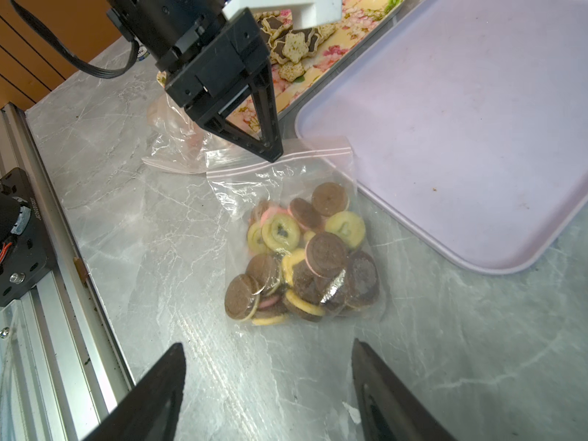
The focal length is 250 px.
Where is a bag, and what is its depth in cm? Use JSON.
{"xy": [300, 264], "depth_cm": 18.7}
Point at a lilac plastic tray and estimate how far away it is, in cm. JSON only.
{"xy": [479, 109], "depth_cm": 23.0}
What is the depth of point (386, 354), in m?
0.17
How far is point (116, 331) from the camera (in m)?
0.23
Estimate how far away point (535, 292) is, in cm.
16.7
